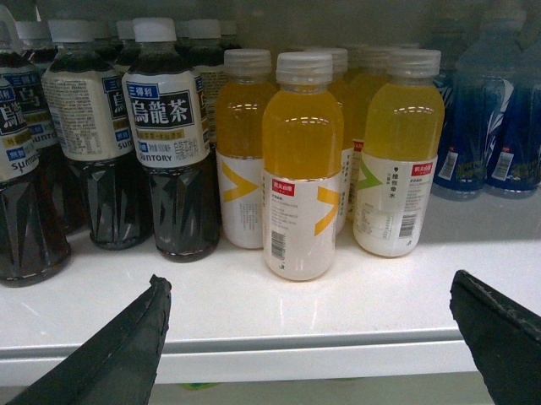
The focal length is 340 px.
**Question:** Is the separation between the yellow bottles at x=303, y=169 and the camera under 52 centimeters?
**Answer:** yep

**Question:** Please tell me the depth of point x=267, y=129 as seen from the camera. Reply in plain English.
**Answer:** Point x=267, y=129 lies at roughly 25.3 centimeters from the camera.

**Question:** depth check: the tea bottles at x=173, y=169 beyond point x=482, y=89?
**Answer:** nope

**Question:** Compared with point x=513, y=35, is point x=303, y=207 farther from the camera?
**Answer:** nope

